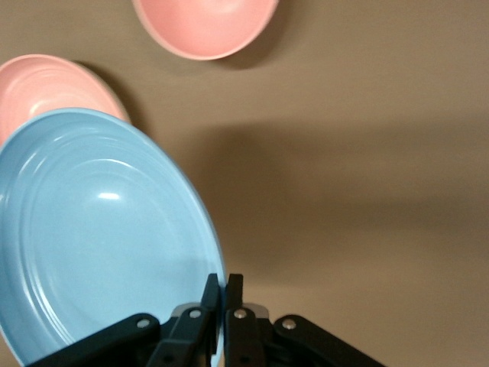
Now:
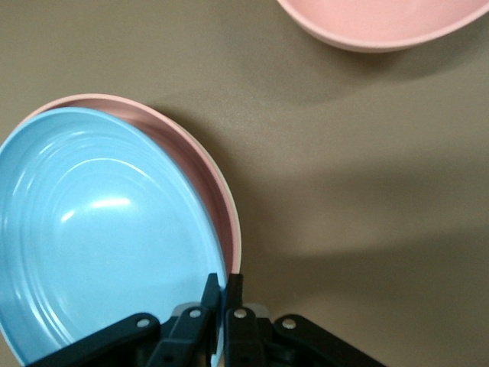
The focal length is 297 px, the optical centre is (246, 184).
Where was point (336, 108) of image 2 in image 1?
[199, 83]
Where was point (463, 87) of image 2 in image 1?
[268, 81]
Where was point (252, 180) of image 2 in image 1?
[149, 121]
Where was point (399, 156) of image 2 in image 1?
[231, 117]
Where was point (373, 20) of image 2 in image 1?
[218, 32]
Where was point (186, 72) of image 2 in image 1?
[109, 44]
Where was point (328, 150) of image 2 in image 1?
[193, 108]
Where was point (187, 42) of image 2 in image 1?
[110, 23]
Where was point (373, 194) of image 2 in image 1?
[216, 138]
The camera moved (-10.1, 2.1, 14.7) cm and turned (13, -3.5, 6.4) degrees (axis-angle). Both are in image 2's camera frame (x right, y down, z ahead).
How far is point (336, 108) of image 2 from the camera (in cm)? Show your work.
In image 1: (199, 83)
Lens distortion: small
Corrected for the turn = (199, 83) rotated by (-13, 3.5, -6.4) degrees = (213, 159)
Parallax in x = 213 − 336 = -123 px
Pixels from centre = 213 − 246 = -33 px
Depth = (focal length × move right − pixels from centre × move ahead) / parallax = (297 × (-10.1) − (-33) × 14.7) / (-123) = (-2999.7 − (-485.1)) / (-123) = -2514.6 / (-123) = 20.4 cm
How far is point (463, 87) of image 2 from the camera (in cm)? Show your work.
In image 1: (268, 81)
Lens distortion: small
Corrected for the turn = (268, 81) rotated by (-13, 3.5, -6.4) degrees = (277, 149)
Parallax in x = 277 − 463 = -186 px
Pixels from centre = 277 − 246 = 31 px
Depth = (focal length × move right − pixels from centre × move ahead) / parallax = (297 × (-10.1) − 31 × 14.7) / (-186) = (-2999.7 − 455.7) / (-186) = -3455.4 / (-186) = 18.6 cm
